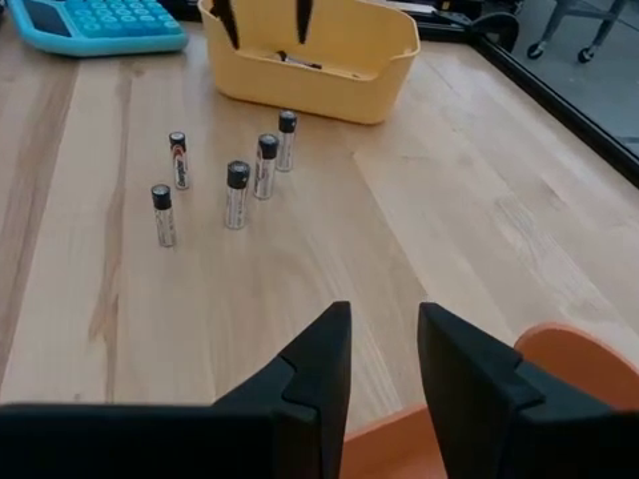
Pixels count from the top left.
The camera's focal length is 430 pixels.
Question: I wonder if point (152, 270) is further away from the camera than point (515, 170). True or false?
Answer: False.

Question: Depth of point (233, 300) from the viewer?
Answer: That's 256 millimeters.

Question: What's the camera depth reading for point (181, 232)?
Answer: 289 millimeters or so.

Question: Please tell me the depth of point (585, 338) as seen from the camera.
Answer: It's roughly 170 millimeters from the lens.

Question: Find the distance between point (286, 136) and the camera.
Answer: Approximately 336 millimeters.

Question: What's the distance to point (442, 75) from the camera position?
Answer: Approximately 554 millimeters.

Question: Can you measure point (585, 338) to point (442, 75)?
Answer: Looks like 465 millimeters.

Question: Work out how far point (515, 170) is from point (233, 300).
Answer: Close to 304 millimeters.

